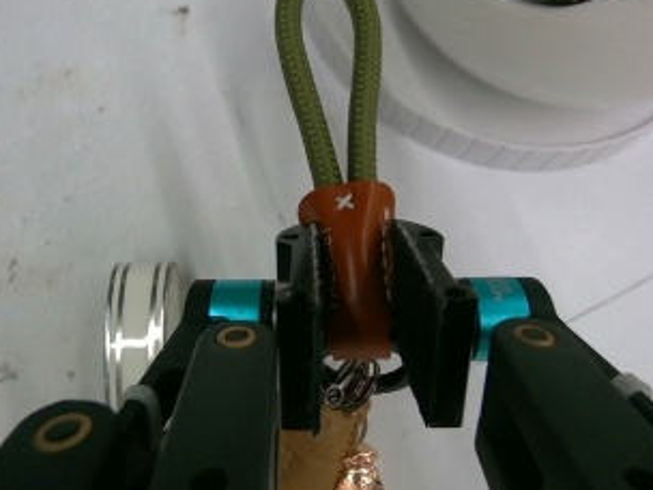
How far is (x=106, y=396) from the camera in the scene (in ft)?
0.437

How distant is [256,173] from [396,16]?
0.261ft

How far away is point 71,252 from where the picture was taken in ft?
0.497

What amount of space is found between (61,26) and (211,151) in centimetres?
7.9

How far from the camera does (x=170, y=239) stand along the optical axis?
0.156 m

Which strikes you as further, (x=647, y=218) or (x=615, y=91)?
(x=647, y=218)

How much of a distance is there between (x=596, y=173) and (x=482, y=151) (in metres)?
0.049

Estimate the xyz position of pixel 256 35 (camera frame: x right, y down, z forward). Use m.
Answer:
(-0.028, -0.083, 0.183)

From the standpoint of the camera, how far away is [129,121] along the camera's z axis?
167 millimetres

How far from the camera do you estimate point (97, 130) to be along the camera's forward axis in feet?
0.540

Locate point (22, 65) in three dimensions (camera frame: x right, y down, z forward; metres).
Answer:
(-0.113, -0.067, 0.168)

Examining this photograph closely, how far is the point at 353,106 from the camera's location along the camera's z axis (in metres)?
0.098

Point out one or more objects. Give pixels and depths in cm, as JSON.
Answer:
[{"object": "bowl", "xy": [585, 52], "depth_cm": 11.8}, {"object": "keychain", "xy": [351, 269], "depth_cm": 9.0}]

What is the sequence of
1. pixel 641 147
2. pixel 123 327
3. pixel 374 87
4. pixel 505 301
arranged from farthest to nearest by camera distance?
pixel 641 147 > pixel 123 327 > pixel 374 87 > pixel 505 301

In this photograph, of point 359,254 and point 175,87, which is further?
point 175,87

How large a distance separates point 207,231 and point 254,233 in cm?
1.6

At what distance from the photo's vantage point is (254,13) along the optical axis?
7.30 inches

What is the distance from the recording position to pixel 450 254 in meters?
0.166
